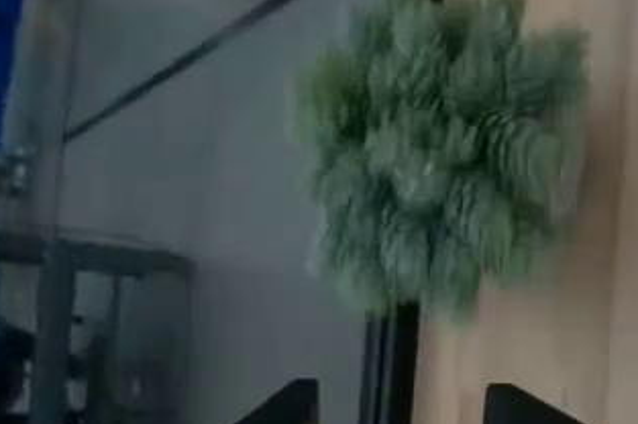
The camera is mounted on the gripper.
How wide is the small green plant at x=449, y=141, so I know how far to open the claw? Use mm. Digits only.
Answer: 115
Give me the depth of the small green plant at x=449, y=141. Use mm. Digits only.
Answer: 251
